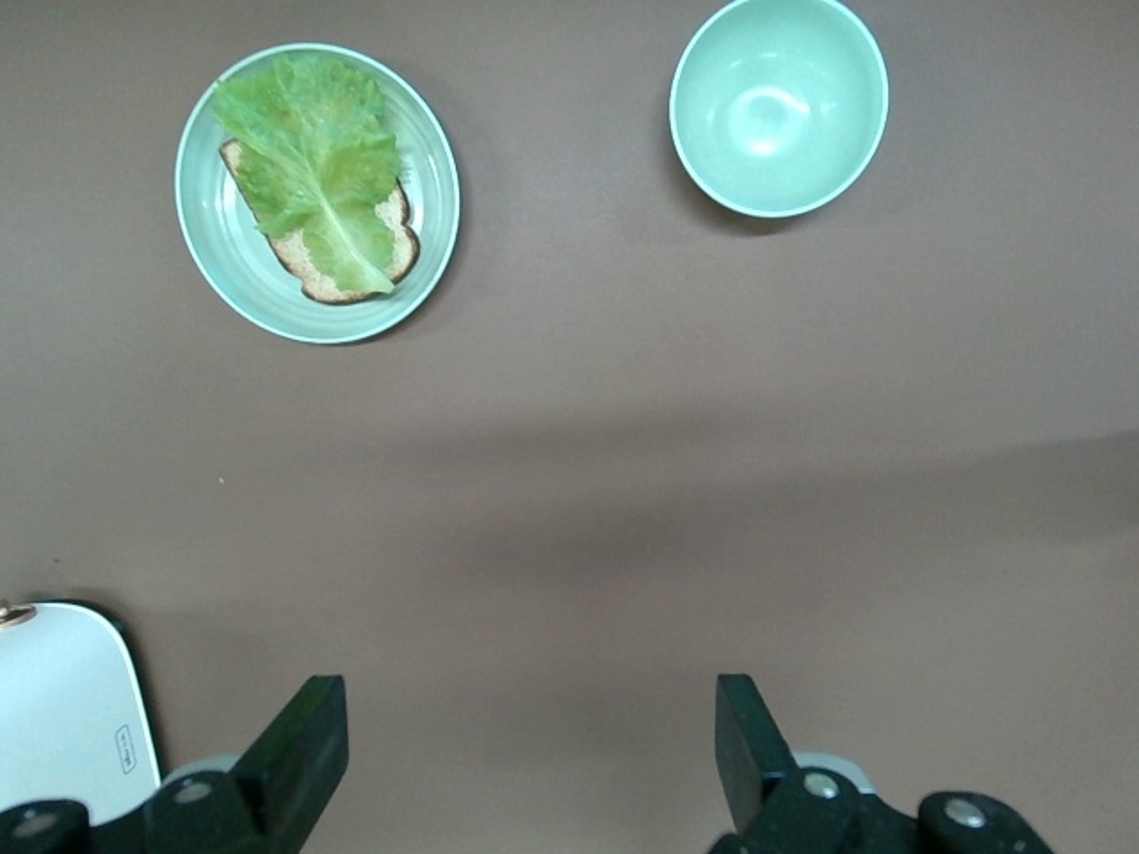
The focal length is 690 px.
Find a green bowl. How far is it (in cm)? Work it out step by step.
Location: (780, 88)
Endpoints: (670, 108), (887, 108)
Size in pixels = 887 - 670 = 217 px
True size ~ 13.4 cm
Depth = focal length * true size / size in pixels = 690 * 13.4 / 217 = 42.6 cm
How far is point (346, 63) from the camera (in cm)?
46.0
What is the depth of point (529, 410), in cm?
52.4
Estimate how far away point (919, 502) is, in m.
0.53
